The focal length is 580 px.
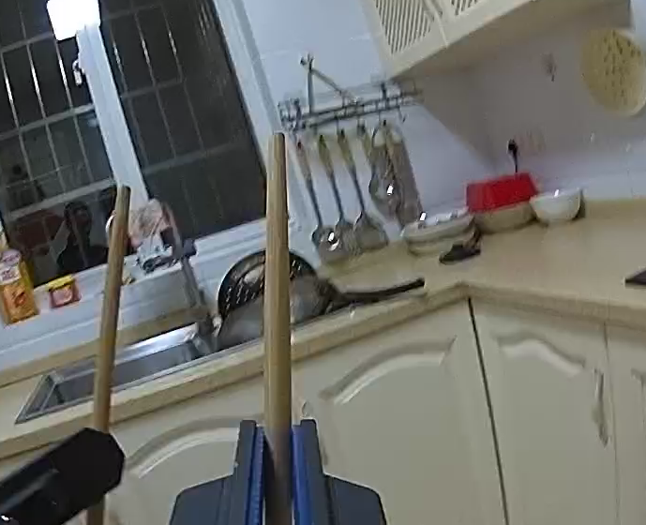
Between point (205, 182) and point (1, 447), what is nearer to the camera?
point (1, 447)

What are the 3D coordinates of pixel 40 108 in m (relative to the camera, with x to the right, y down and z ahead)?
(-0.829, -0.471, 1.537)

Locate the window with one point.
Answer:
[97, 91]

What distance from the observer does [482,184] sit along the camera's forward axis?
5.657ft

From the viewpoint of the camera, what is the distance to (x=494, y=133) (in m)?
1.840

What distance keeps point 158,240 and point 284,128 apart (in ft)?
1.654

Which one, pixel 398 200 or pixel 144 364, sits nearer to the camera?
pixel 144 364

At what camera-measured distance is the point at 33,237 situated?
1.545m

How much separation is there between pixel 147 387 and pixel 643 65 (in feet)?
4.296

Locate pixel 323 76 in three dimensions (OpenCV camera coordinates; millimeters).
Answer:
(8, -569, 1712)

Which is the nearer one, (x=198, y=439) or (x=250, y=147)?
(x=198, y=439)

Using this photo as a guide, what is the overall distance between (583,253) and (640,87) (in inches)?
17.73

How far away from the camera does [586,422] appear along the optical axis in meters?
0.940

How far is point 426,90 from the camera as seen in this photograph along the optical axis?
5.933 ft

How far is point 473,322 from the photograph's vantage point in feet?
4.050

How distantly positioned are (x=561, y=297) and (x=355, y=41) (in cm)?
114.8

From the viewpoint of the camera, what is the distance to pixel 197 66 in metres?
1.681

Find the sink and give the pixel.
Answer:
(125, 363)

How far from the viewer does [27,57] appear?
151.4 cm
